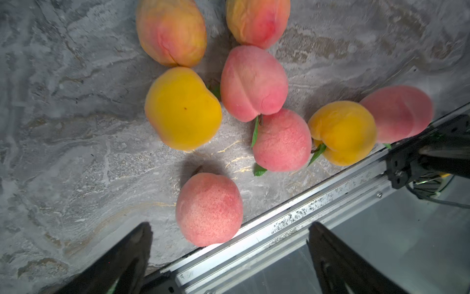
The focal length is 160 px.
Is the pink peach more than 2 in in width? Reply YES or NO.
Answer:
YES.
Estimate how far from the lens the pink peach is.
Answer:
6.9 in.
